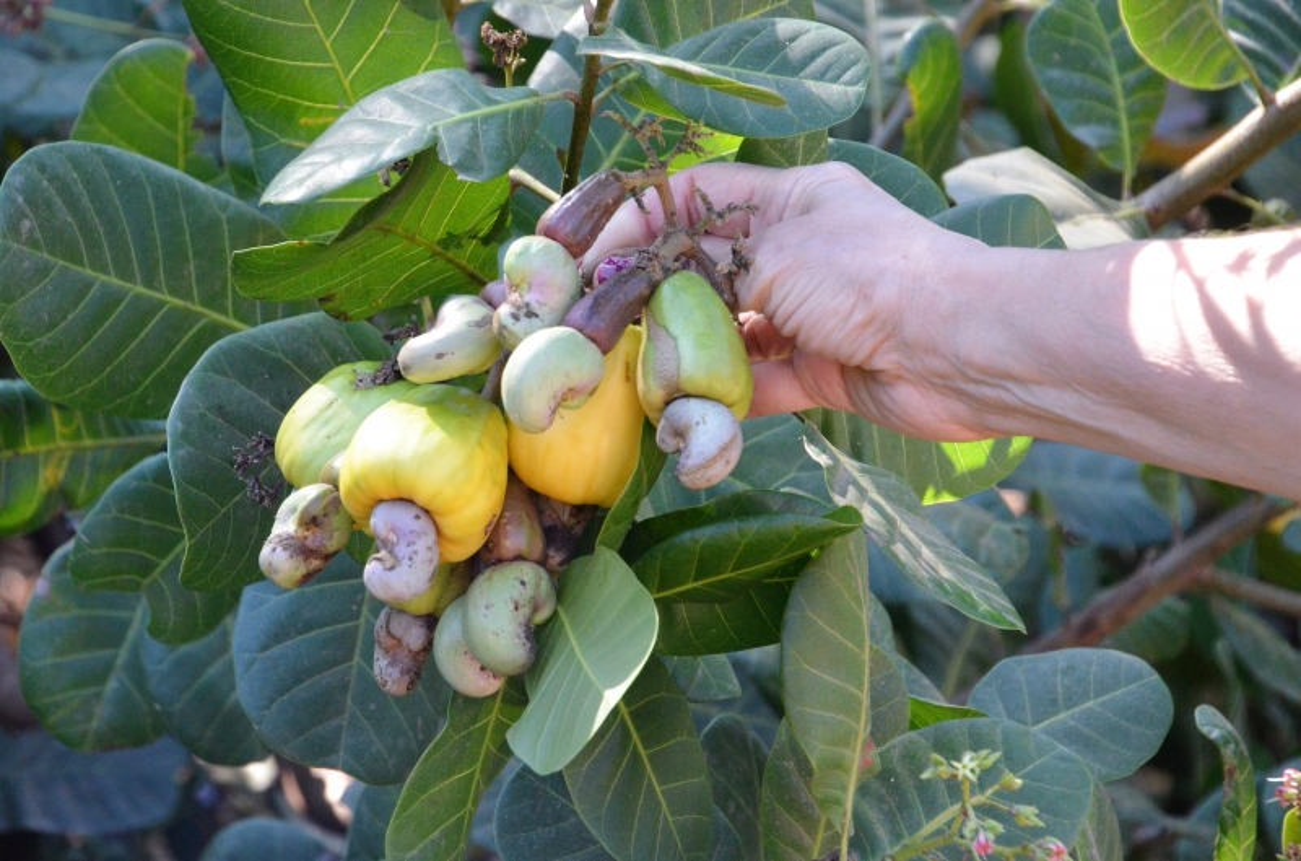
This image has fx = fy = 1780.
(1) I want to know how far the green leaf at 831,673 is from the camera. Tell me briefly.
Solution: 63.5 cm or so.
(2) For this image, determine the depth of the cashew fruit cluster at 508,445. Answer in a sentence.
Solution: The camera is 62.3 cm from the cashew fruit cluster at 508,445.
(3) I want to know how far the grey cashew nut at 508,614 is from the camera. Tell me briefly.
Solution: Maybe 59.8 cm.
